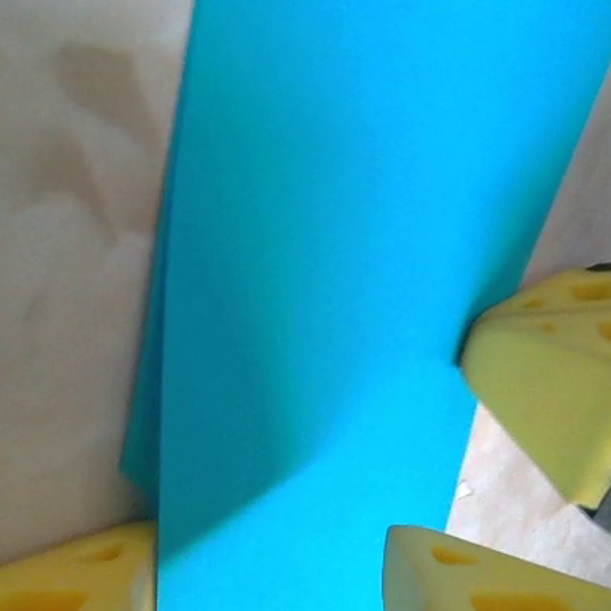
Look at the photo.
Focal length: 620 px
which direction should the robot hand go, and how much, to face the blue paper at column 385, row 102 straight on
Right by 1.6 cm, then up by 6.2 cm

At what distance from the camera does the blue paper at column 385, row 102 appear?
9.3 cm

